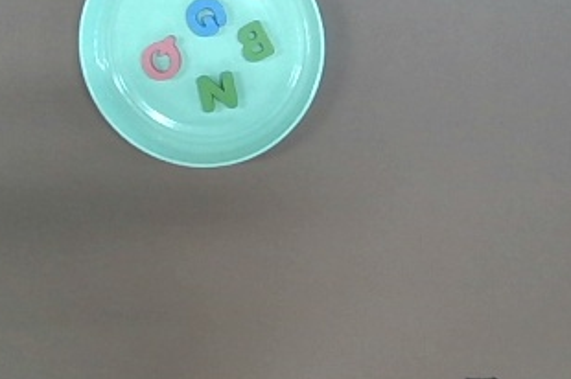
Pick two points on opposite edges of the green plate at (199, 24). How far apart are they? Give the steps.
Real size ≈ 19.6 cm
Edges: (80, 44), (323, 44)
Size in pixels = 323 - 80 = 243 px
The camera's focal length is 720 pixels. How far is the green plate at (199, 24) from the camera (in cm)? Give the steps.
Depth = focal length · real size / size in pixels = 720 · 19.6 / 243 = 58.1 cm
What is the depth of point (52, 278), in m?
0.64
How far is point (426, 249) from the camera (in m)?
0.63
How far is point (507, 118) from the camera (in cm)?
60.8
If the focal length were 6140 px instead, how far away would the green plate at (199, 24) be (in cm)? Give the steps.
Depth = focal length · real size / size in pixels = 6140 · 19.6 / 243 = 495.2 cm
